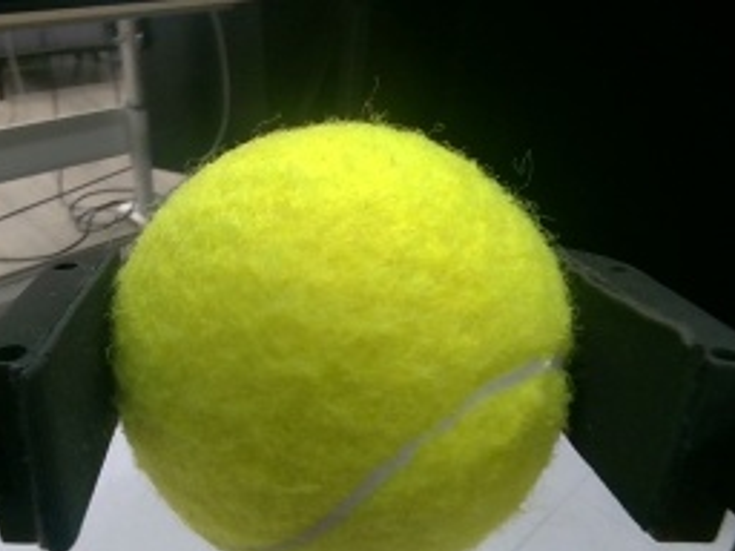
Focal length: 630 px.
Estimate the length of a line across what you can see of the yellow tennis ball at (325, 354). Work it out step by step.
Real size: about 6.8 cm
Edges: (113, 354), (564, 354)
Size in the image = 564 - 113 = 451 px
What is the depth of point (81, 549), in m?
0.338
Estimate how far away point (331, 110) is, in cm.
164.8
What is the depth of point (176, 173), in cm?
230.5
